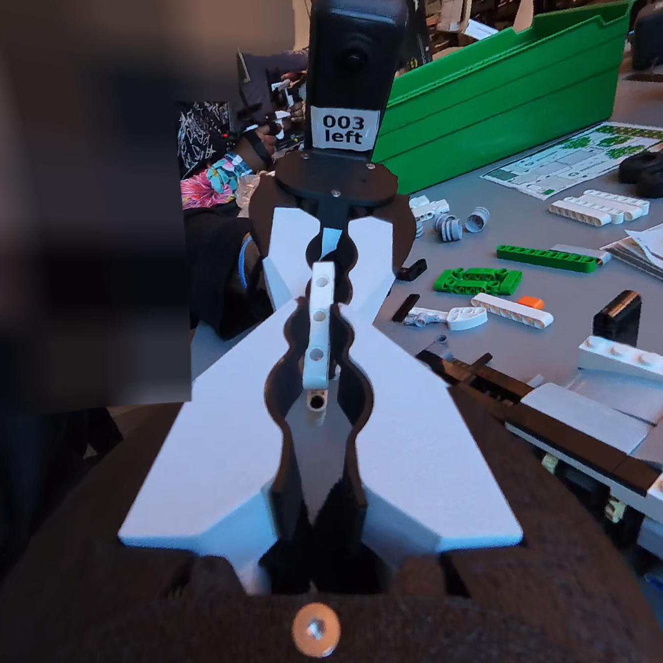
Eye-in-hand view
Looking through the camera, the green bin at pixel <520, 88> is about 440 mm away.
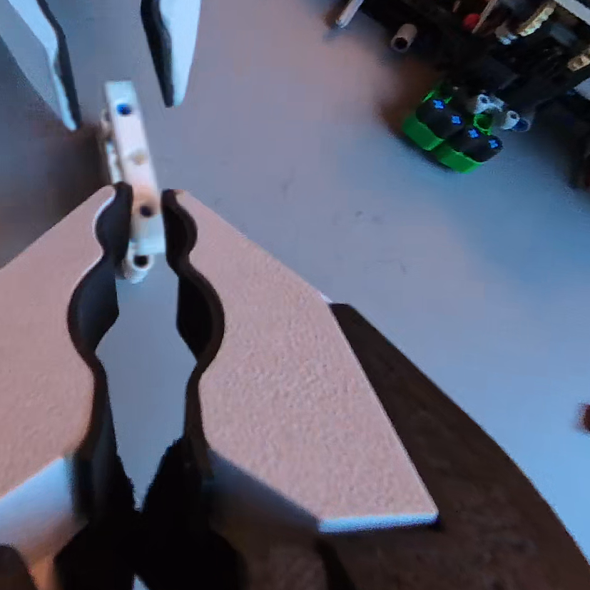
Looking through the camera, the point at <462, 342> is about 222 mm away.
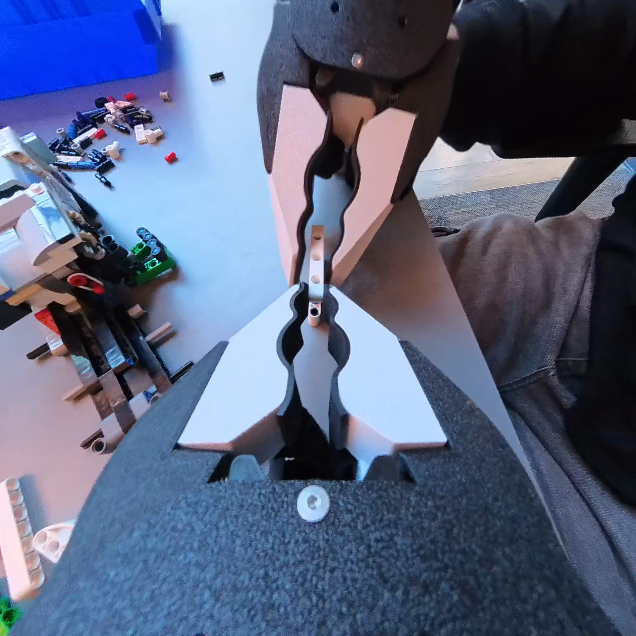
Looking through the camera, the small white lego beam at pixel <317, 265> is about 151 mm away.
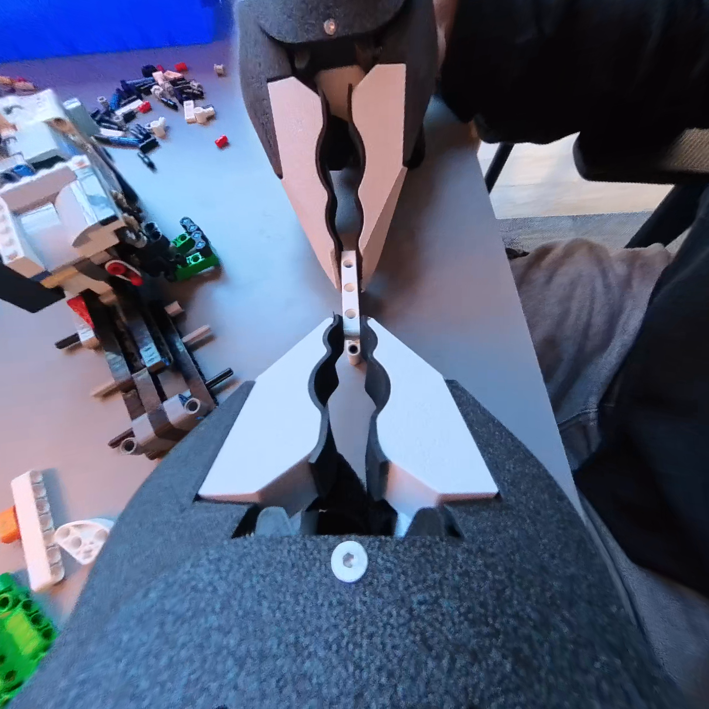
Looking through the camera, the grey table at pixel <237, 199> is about 221 mm away.
